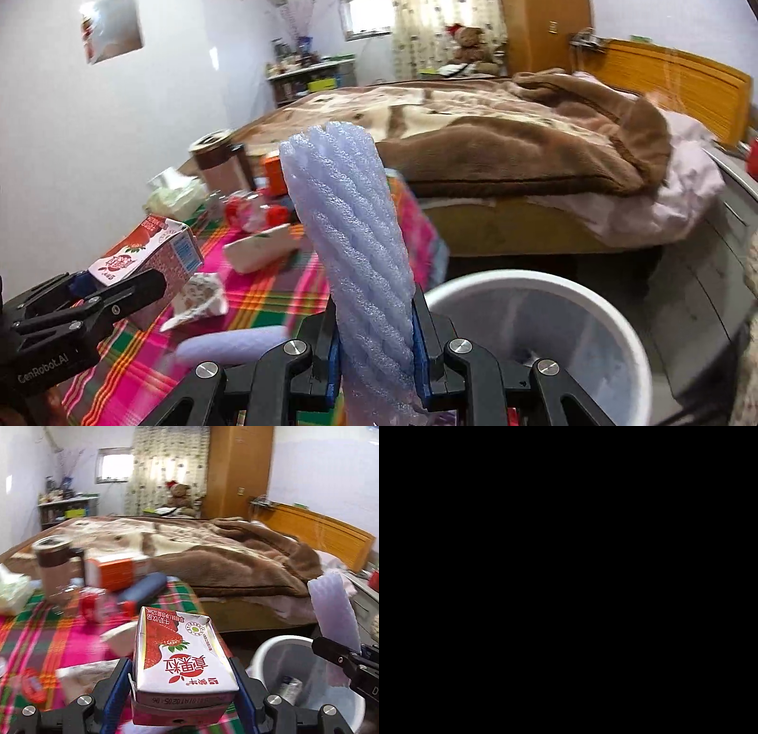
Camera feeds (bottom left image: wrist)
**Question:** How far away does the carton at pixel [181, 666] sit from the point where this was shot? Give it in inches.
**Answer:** 3.7 in

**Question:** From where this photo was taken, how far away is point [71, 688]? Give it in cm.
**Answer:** 17.5 cm

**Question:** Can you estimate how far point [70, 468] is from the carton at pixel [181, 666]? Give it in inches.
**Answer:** 118.0 in

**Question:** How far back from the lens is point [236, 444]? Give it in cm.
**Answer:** 176.0 cm

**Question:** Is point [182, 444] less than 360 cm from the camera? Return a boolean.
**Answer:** true

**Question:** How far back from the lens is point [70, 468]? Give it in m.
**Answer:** 2.059 m

